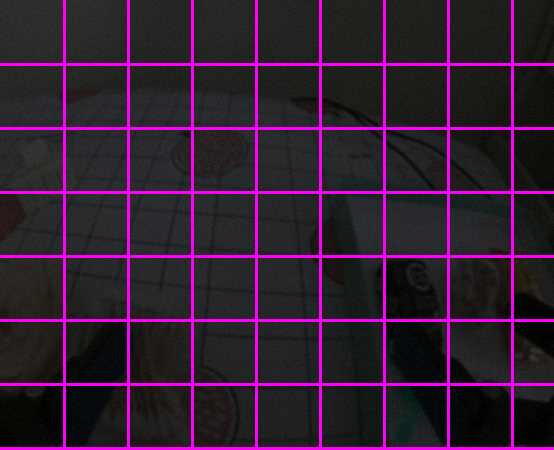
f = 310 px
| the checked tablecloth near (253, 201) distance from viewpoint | 23.0cm |
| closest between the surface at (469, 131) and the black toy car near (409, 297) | the black toy car near (409, 297) |
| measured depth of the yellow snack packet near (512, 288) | 18.9cm |
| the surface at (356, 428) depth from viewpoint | 13.8cm |
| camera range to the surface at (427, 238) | 23.1cm |
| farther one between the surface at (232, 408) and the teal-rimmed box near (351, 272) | the teal-rimmed box near (351, 272) |
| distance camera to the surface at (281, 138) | 28.8cm |
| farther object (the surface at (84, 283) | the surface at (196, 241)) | the surface at (196, 241) |
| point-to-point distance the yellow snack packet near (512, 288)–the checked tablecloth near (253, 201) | 21.9cm |
